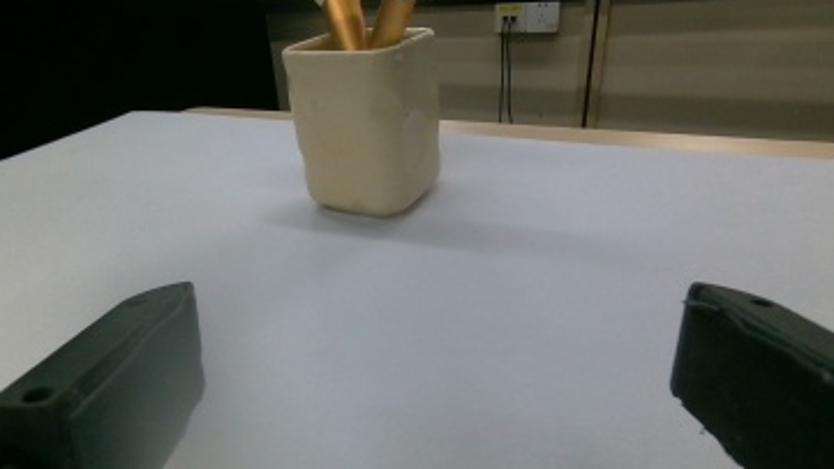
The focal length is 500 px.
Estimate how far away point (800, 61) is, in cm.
115.4
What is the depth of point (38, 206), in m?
0.42
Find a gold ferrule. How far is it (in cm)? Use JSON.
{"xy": [352, 26], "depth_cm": 33.4}
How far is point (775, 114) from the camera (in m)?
1.23
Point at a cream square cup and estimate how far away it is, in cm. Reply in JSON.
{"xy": [361, 91], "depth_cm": 29.1}
